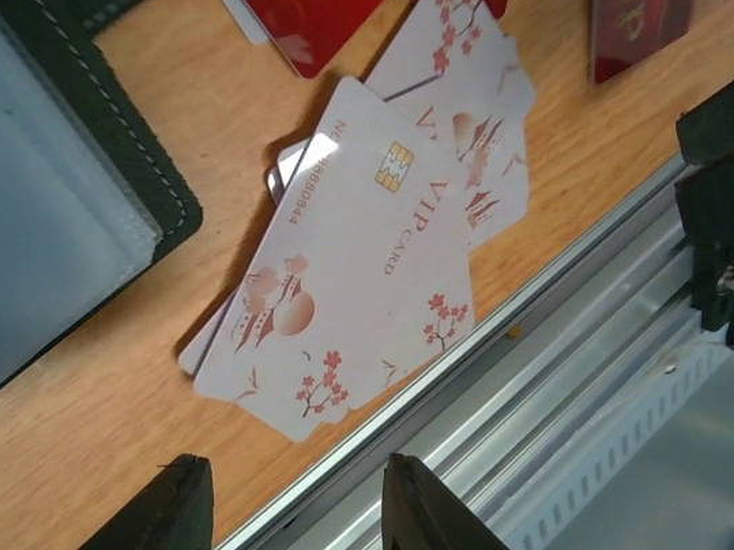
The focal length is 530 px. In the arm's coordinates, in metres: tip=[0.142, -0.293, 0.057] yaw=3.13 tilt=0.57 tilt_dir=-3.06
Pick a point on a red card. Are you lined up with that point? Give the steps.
Red card: at (308, 12)
Going straight down, the gripper lands at: (195, 368)
Gap right in the picture ~ 0.031 m
Gap up in the picture ~ 0.079 m
Picture right, in the arm's axes = (cos(yaw), sin(yaw)) = (cos(3.13), sin(3.13)) = (-1.000, 0.012)
Picture up, in the arm's axes = (-sin(yaw), cos(yaw)) = (-0.012, -1.000)
Move = gap right * picture right + gap up * picture up = 0.031 * (-1.000, 0.012) + 0.079 * (-0.012, -1.000) = (-0.032, -0.079) m
New position = tip + move = (0.142, -0.293) + (-0.032, -0.079) = (0.110, -0.372) m
Distance to move = sqrt((-0.032)**2 + (-0.079)**2) = 0.085 m
Lined up (within 0.02 m)? 0.085 >= 0.02, so no
